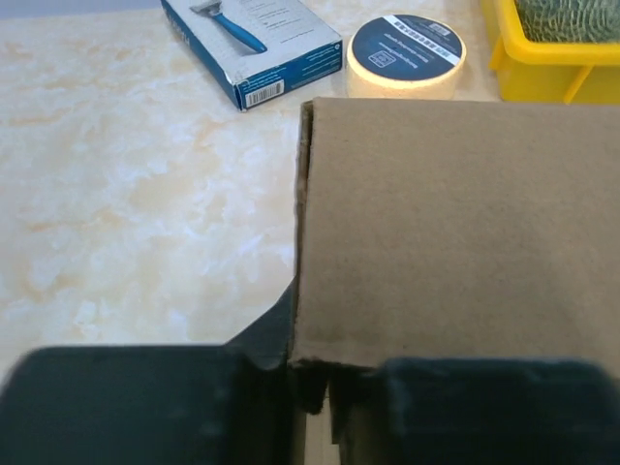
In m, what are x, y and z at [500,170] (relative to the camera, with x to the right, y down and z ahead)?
(0.036, -0.012, 0.072)

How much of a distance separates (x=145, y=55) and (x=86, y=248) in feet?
0.776

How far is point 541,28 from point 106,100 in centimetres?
39.4

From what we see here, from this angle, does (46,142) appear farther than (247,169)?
Yes

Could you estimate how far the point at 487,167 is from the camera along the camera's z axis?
0.239ft

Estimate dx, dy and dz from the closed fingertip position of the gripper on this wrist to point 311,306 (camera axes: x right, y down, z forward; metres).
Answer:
(-0.001, -0.008, -0.089)

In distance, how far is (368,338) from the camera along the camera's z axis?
5.7 centimetres

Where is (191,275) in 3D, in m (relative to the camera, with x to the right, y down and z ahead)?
(-0.087, 0.030, 0.267)

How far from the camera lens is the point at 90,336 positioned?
24.7 centimetres

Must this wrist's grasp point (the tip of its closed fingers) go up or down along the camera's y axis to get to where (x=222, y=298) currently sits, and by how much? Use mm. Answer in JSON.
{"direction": "down", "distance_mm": 25}

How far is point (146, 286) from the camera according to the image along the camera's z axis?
26.4 cm

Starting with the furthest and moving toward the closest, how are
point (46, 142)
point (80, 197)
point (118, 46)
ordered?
point (118, 46)
point (46, 142)
point (80, 197)

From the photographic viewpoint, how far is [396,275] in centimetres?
6.1

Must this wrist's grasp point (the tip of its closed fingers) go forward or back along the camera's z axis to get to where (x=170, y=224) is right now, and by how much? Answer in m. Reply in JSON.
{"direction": "forward", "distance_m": 0.141}

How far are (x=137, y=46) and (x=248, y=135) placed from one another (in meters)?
0.197

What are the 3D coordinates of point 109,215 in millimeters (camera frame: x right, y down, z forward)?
(-162, -14, 297)

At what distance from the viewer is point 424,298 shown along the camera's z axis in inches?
2.32

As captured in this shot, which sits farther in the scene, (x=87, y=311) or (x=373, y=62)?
(x=373, y=62)

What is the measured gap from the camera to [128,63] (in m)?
0.398

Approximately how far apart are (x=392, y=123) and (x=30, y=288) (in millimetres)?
296

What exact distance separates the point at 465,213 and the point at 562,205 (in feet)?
0.061

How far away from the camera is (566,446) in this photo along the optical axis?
0.096ft

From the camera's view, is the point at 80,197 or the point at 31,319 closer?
the point at 31,319

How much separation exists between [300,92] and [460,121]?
305 millimetres

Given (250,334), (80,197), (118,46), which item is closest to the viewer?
(250,334)

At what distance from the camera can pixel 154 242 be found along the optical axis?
0.925 ft

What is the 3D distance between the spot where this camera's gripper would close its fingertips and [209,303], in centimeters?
13.1
